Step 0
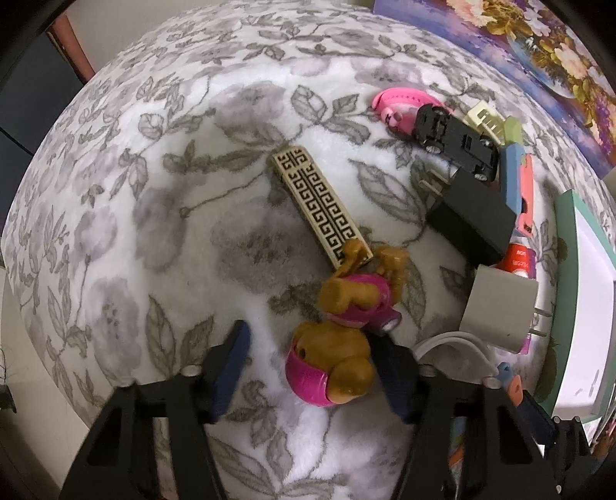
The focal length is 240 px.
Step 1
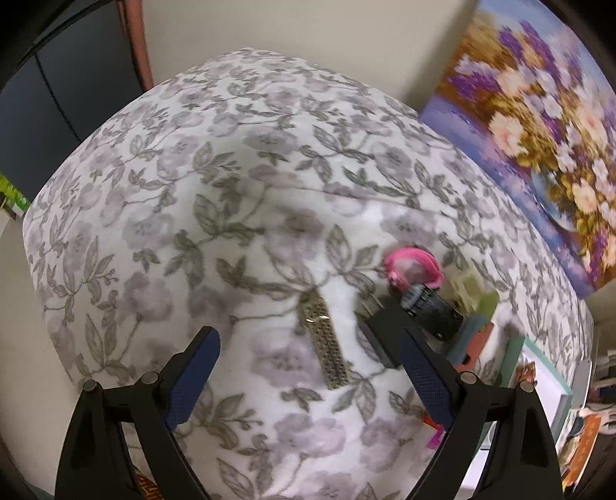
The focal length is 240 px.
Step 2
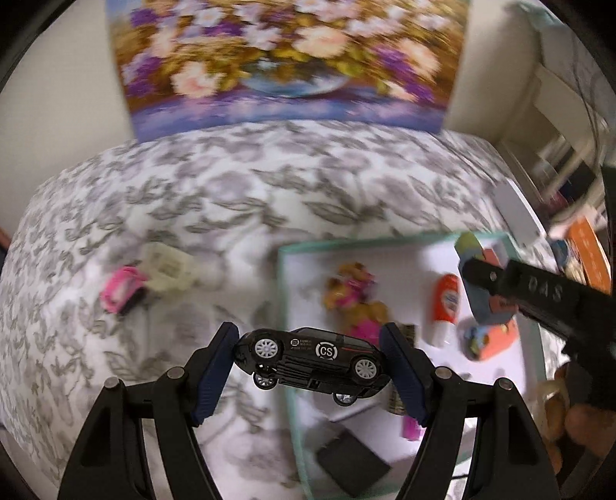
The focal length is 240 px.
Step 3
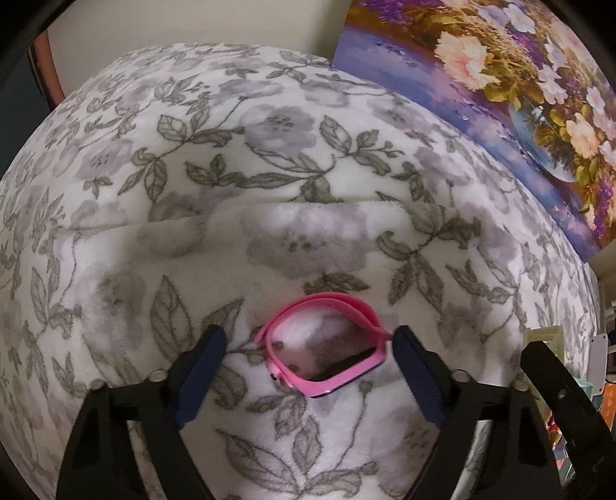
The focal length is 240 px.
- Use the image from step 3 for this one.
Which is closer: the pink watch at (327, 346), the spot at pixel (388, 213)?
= pink watch at (327, 346)
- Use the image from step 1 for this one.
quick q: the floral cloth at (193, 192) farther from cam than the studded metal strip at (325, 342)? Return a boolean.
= True
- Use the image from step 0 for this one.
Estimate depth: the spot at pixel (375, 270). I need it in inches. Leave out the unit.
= 4.3
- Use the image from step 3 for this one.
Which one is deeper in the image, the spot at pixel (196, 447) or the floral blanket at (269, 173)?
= floral blanket at (269, 173)
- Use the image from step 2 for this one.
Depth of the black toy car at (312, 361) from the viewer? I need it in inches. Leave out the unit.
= 3.6
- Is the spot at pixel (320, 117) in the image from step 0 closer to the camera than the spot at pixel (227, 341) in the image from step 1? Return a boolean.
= True
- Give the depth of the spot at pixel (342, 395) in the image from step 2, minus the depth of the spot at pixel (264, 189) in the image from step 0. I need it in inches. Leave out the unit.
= -1.6
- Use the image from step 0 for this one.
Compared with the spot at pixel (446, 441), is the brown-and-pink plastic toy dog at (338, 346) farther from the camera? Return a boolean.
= True
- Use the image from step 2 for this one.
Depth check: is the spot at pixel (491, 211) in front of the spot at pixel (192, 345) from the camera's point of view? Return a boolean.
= False
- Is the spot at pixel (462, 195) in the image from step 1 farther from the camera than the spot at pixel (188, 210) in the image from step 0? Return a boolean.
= True
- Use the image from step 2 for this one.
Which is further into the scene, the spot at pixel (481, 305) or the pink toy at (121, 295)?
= pink toy at (121, 295)
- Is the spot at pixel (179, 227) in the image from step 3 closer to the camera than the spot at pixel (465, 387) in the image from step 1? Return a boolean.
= False
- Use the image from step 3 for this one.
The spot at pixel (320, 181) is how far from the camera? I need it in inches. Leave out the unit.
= 6.2
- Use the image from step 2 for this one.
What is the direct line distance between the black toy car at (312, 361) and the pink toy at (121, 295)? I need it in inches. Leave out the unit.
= 9.7
